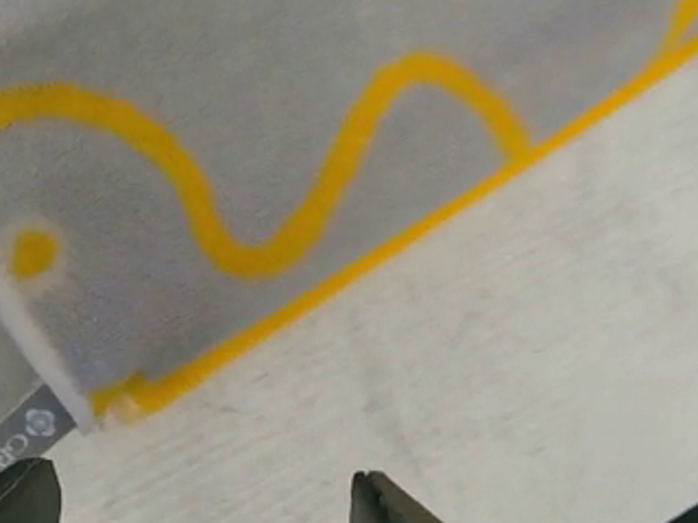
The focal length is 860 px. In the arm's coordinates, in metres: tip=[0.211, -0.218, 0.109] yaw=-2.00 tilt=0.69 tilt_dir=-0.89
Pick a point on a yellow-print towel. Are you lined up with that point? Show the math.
Yellow-print towel: at (182, 88)
Spot straight below the gripper: (103, 366)
Error right in the picture: about 0.021 m
Error up in the picture: about 0.070 m
Picture right, in the arm's axes = (cos(yaw), sin(yaw)) = (cos(-2.00), sin(-2.00)) = (-0.416, -0.909)
Picture up, in the arm's axes = (-sin(yaw), cos(yaw)) = (0.909, -0.416)
Move = error right * picture right + error up * picture up = 0.021 * (-0.416, -0.909) + 0.070 * (0.909, -0.416) = (0.055, -0.048) m
New position = tip + move = (0.211, -0.218) + (0.055, -0.048) = (0.266, -0.266) m
Distance to move = sqrt(0.055^2 + (-0.048)^2) = 0.073 m
Lined up (within 0.02 m)? 0.073 >= 0.02, so no
